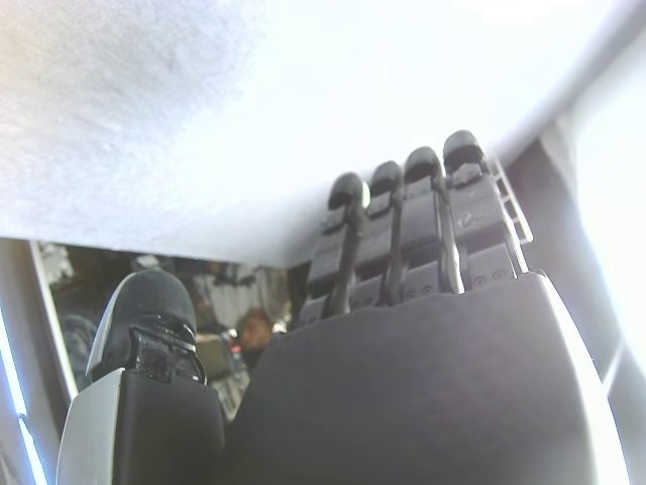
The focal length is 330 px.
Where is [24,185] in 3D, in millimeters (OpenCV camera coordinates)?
(-208, -47, 211)

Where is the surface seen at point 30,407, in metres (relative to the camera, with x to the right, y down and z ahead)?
(-0.425, 0.202, 0.436)

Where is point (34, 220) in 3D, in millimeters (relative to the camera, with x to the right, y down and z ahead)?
(-243, -29, 255)

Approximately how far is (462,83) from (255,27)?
216mm

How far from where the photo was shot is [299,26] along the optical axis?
0.180 metres

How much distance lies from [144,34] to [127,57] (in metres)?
0.015

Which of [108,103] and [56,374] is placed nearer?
[108,103]

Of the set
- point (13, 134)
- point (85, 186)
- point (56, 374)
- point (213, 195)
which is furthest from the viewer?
point (56, 374)

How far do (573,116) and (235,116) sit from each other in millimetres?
502

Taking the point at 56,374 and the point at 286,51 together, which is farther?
the point at 56,374

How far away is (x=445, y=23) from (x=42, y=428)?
653 mm

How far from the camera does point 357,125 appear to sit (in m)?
0.307

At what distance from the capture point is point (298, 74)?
8.49 inches

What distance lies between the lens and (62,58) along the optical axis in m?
0.141

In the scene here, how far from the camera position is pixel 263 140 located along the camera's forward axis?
27.3cm

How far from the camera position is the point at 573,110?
1.590 ft

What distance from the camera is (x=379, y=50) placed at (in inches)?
8.80

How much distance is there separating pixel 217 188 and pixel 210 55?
0.163 meters

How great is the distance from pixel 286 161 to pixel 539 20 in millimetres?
243

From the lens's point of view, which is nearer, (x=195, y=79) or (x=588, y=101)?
(x=195, y=79)

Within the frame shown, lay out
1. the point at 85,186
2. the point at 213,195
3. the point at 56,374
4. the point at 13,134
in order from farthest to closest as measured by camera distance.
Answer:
the point at 56,374
the point at 213,195
the point at 85,186
the point at 13,134

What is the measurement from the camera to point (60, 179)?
221mm

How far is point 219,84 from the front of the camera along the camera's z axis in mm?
196
